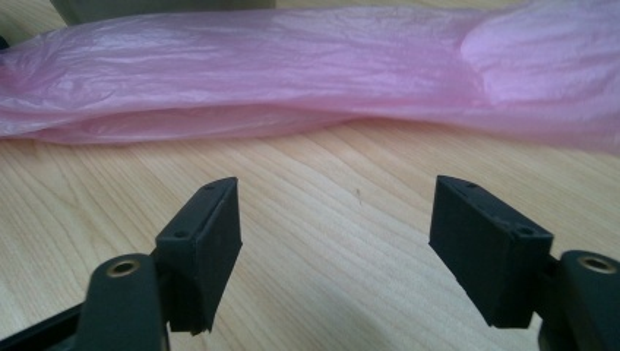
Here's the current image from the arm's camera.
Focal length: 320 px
Calculate the distance from the point at (592, 142) to the point at (388, 297). In inches, please. 6.7 inches
Which object lies further away from the lens, the point at (32, 170) or the point at (201, 294)? the point at (32, 170)
distance camera the point at (59, 291)
In inches, please. 5.2 inches
How much more remote from the camera is the point at (383, 228) than the point at (388, 297)? In inches, please. 0.8 inches
Camera distance of the point at (592, 142)? In inches, please. 7.7 inches
From where this photo was taken, how far away is the point at (386, 234)? In inches, please. 6.0 inches
